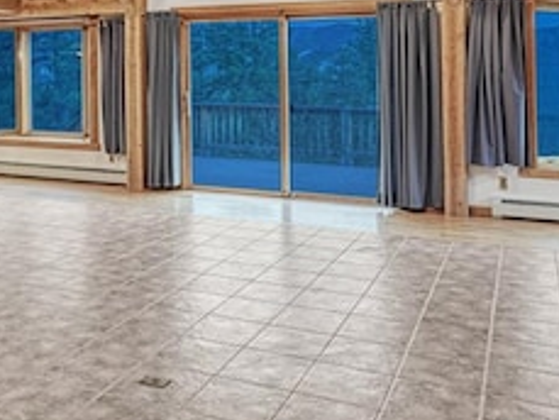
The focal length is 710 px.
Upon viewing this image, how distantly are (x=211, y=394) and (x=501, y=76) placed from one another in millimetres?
4983

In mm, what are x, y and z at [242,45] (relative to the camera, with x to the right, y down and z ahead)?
(-685, -2968, 12370)

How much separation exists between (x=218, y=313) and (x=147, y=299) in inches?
20.2

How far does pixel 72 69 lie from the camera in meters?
9.56

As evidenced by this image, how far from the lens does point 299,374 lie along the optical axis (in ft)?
11.2

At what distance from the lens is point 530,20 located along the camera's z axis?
7.06 metres

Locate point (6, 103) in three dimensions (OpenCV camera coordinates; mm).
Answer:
(-4040, -1559, 9835)

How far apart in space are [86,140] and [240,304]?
5.55m

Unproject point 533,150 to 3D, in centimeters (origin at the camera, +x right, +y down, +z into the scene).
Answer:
(238, -62, 717)

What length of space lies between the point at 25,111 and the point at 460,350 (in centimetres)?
767

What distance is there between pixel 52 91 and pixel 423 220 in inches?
220

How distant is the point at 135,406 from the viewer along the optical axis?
3.01 metres

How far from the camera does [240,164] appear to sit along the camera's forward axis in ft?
40.3

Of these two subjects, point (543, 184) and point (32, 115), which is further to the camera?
point (32, 115)

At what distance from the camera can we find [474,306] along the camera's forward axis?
14.9 feet

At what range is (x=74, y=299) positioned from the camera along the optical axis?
4.37m

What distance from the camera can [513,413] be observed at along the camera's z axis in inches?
124

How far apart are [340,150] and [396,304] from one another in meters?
7.51

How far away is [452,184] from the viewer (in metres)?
7.35
